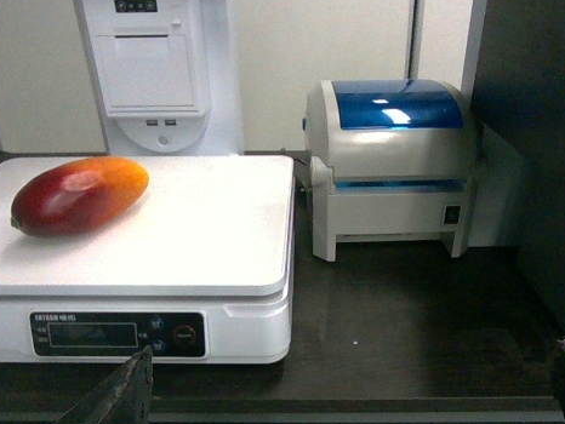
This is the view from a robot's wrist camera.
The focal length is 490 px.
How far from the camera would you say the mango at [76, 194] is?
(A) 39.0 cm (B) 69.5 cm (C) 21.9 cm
(A) 39.0 cm
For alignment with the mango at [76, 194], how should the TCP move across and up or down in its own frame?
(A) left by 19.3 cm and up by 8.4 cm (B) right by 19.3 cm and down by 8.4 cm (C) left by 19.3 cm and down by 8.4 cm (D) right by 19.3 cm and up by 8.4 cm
(C) left by 19.3 cm and down by 8.4 cm
